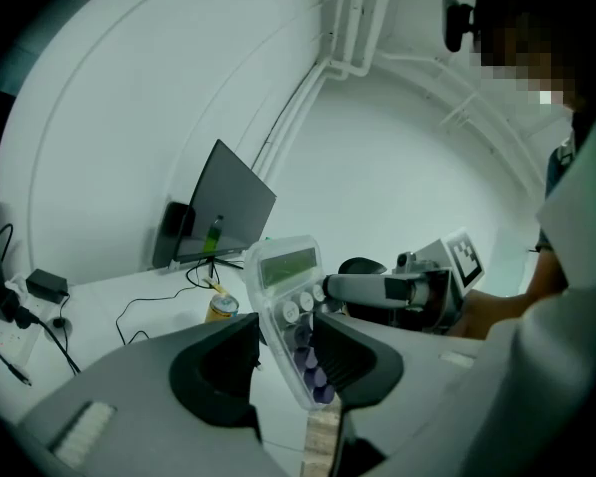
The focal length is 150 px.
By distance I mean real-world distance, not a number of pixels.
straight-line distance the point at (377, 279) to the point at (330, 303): 5.1 centimeters
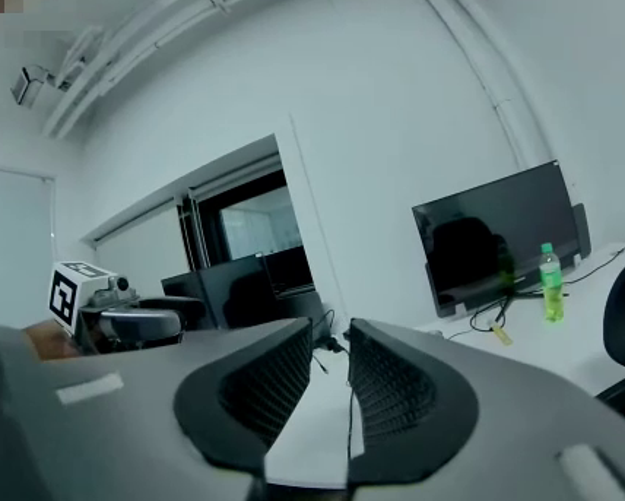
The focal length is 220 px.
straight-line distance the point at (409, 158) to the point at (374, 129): 21.4 centimeters
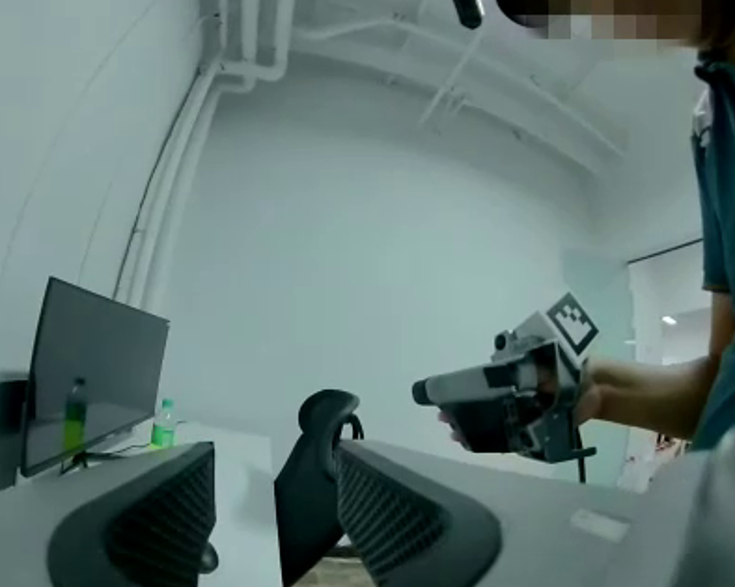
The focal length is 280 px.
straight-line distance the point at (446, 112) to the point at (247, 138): 163.1 centimeters
